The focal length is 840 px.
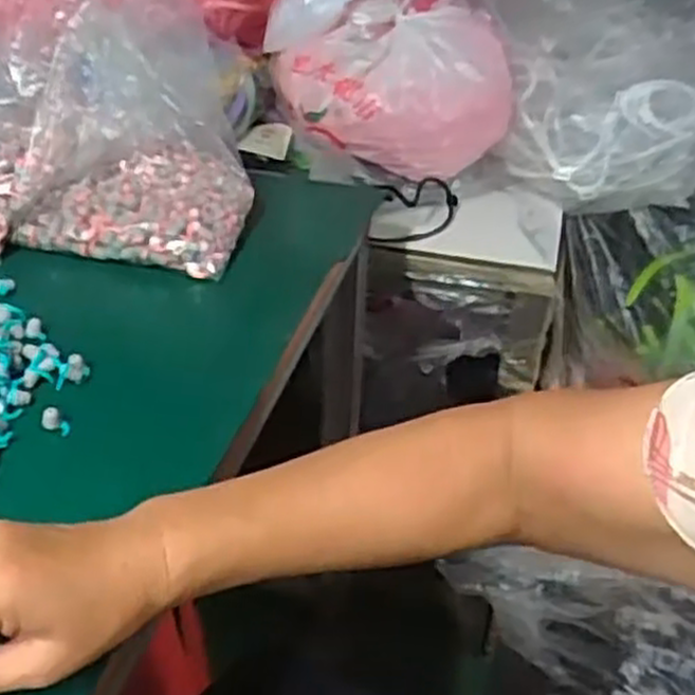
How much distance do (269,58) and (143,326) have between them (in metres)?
0.338

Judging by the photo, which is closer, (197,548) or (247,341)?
(197,548)

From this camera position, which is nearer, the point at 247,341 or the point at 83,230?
the point at 83,230

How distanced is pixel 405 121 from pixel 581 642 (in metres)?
0.570

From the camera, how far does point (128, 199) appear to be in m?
0.717

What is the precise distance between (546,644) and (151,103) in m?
0.671

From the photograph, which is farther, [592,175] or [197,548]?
[592,175]

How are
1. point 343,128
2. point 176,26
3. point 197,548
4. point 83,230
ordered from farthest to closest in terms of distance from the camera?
point 343,128
point 176,26
point 83,230
point 197,548

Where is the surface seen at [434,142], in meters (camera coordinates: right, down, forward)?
(0.090, -0.213, 0.868)

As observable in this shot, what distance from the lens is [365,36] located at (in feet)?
2.767

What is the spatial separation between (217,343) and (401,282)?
0.214m

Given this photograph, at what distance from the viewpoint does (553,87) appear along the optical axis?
95.6cm

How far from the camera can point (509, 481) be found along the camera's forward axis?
0.411 metres

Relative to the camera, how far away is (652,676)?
82.6 cm

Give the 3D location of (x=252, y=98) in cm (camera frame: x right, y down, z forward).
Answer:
(-10.5, -27.3, 91.2)

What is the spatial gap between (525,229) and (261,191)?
30.0 centimetres

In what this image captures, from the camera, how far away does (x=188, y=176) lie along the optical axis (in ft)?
2.412

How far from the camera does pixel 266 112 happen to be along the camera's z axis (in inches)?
37.67

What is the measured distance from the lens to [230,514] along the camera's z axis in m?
0.395

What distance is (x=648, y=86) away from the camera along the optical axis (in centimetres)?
88.4

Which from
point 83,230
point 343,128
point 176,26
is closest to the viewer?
point 83,230

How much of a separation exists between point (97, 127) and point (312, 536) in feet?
1.517

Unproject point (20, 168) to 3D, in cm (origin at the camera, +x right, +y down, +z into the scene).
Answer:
(-27.4, -15.0, 68.9)
